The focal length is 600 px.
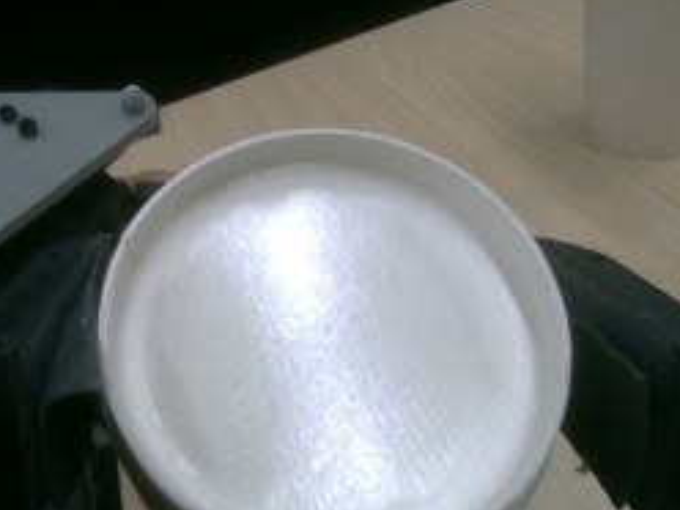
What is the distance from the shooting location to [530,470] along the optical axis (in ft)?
0.239

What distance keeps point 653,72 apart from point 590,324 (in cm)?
26.5

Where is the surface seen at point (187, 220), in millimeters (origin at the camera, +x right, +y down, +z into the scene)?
(-22, -5, 85)

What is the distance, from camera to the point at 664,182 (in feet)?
1.081

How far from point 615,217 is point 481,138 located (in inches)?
3.67

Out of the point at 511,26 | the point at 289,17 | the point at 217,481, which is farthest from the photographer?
the point at 289,17

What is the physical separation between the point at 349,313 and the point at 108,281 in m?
0.033

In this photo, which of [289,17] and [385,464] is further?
[289,17]

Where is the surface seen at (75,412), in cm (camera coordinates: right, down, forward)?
(-3.2, 1.9, 6.9)

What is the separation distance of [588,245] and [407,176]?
238 mm

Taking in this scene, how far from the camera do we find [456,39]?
1.513ft

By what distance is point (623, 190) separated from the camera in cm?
32.9

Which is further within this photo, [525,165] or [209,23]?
[209,23]

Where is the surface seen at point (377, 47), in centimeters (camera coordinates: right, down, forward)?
(2.8, -16.3, 47.0)

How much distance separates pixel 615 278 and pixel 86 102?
4.22 inches

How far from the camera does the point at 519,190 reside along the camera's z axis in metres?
0.338

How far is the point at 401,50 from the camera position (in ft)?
1.517

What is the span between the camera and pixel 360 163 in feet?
0.305

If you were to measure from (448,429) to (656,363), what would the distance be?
2.5 centimetres

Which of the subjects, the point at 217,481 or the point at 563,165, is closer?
the point at 217,481

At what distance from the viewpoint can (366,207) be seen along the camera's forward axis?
0.091 metres

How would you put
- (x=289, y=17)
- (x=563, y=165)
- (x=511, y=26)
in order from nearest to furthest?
(x=563, y=165) → (x=511, y=26) → (x=289, y=17)

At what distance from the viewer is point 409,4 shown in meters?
0.559
